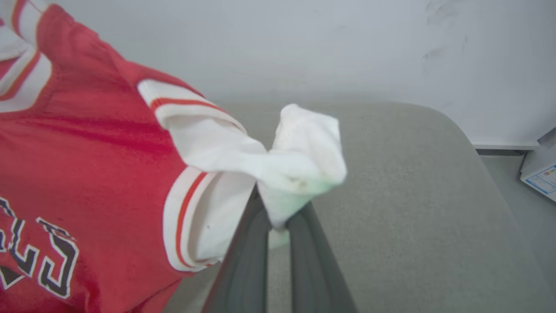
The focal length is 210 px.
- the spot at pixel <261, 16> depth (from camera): 39.9 centimeters
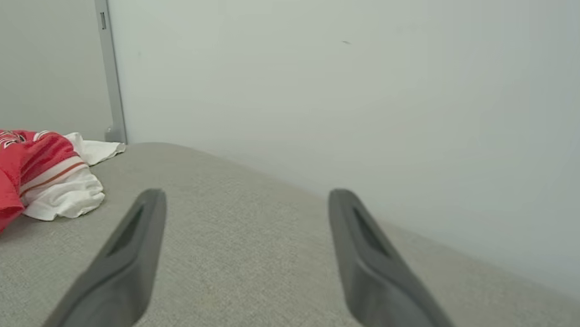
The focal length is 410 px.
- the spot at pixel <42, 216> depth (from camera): 40.7 centimeters
